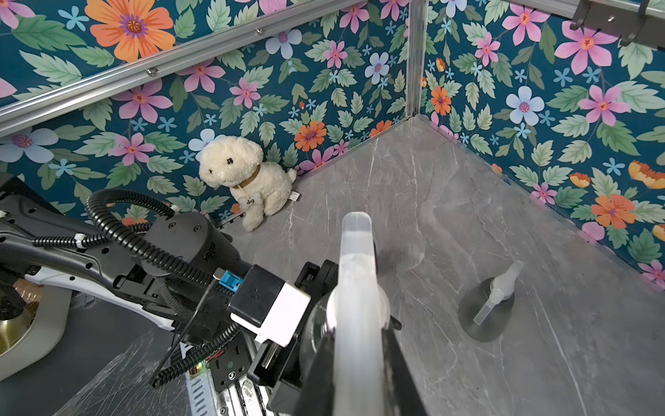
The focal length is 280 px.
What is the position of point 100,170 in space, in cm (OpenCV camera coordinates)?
(-48.2, -7.5, 60.9)

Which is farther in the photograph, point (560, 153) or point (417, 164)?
point (417, 164)

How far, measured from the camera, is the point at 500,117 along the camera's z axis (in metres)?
0.652

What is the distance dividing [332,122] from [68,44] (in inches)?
21.95

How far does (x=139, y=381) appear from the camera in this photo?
23.11 inches

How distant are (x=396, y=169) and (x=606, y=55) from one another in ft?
1.555

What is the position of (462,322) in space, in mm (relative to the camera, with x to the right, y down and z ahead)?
(255, 207, 534)

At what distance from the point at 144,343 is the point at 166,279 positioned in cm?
50.9

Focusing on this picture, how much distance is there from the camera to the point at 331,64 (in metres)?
0.701

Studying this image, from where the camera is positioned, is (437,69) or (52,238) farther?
(437,69)

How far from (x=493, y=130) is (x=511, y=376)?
0.518 meters

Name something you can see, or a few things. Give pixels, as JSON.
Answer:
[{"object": "whitish trigger spray nozzle", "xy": [353, 270]}]

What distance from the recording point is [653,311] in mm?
490

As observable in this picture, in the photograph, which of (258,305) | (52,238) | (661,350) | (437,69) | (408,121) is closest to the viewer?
(258,305)

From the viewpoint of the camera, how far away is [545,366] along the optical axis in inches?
18.78

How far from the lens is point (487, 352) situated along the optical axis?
1.654ft

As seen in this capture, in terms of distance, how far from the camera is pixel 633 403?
429 mm

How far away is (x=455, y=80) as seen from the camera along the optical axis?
715 mm
